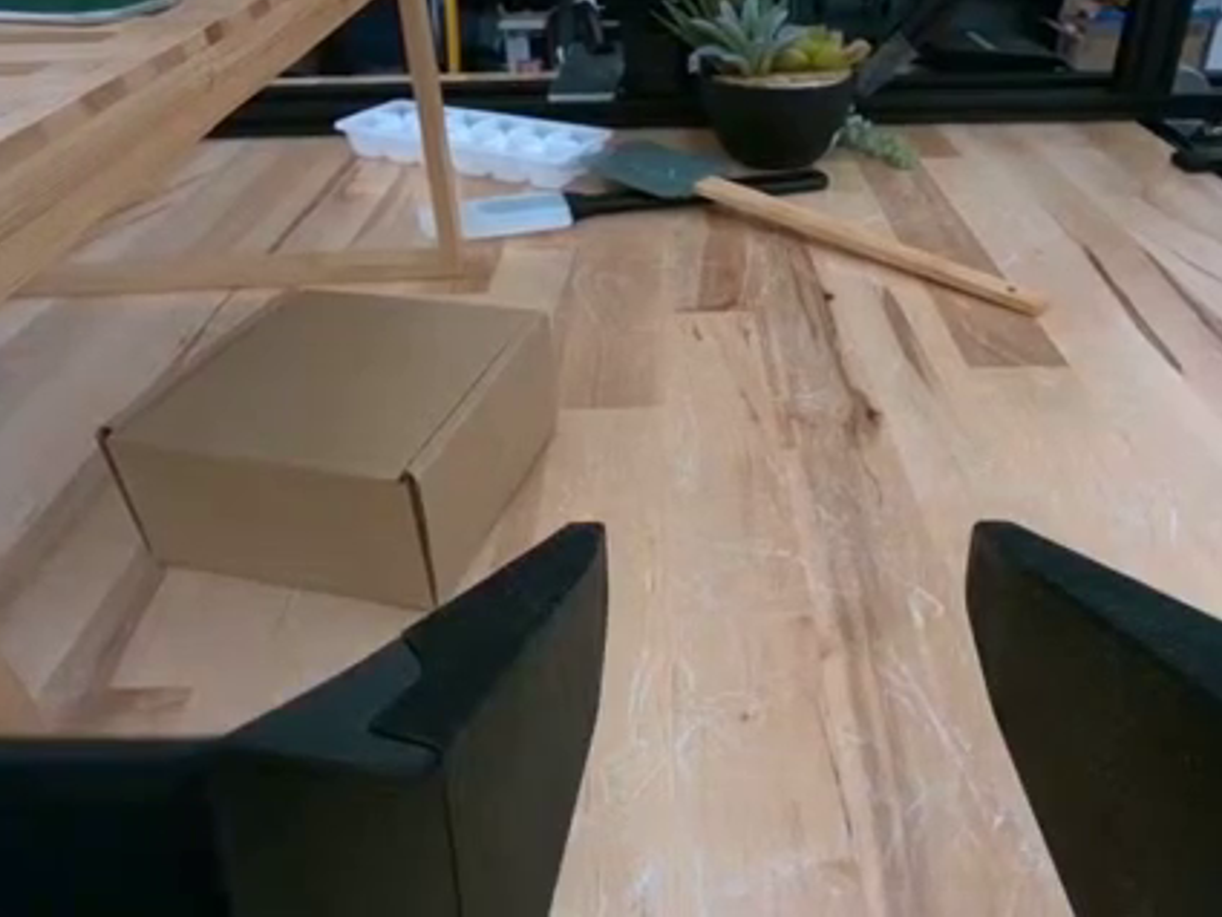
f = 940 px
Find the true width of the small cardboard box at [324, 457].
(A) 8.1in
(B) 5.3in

(B)

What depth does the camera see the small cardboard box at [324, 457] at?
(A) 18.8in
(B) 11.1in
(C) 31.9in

(B)

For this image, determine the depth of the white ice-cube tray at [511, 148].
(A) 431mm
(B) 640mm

(B)

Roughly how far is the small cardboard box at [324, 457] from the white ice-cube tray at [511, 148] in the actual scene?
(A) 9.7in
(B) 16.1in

(B)

